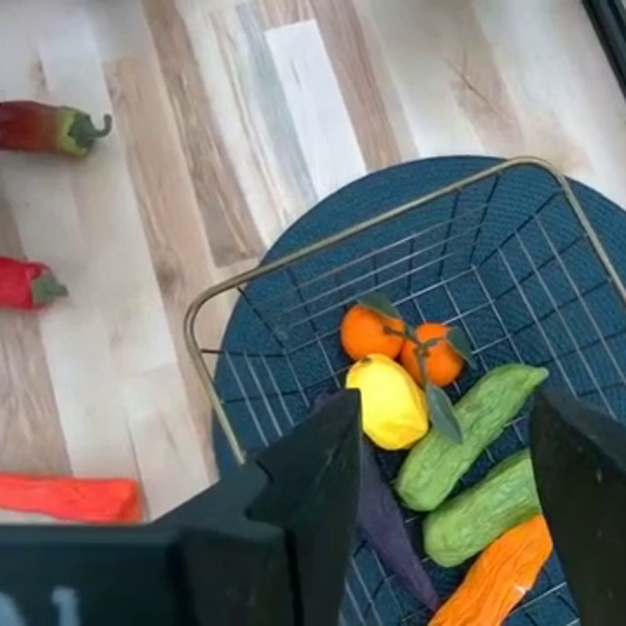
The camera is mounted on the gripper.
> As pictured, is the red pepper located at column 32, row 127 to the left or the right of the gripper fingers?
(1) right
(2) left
(2) left
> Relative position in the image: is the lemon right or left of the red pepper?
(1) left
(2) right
(2) right
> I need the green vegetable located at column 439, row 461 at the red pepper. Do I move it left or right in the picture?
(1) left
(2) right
(1) left
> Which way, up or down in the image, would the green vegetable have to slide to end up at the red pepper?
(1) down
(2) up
(2) up
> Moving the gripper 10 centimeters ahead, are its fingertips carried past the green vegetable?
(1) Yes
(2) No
(2) No
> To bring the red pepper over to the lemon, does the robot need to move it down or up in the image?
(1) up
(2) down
(2) down
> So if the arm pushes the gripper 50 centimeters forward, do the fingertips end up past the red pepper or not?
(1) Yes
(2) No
(1) Yes
